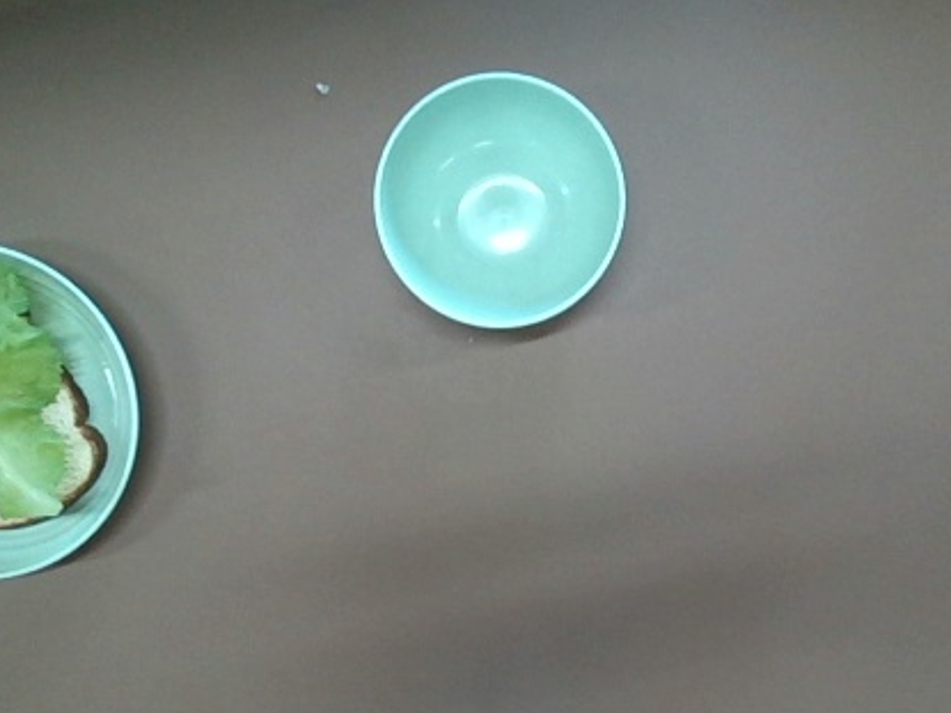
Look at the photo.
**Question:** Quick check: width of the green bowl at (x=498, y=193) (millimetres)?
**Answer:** 136 mm

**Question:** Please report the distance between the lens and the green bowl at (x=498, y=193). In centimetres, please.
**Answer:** 51.4 cm

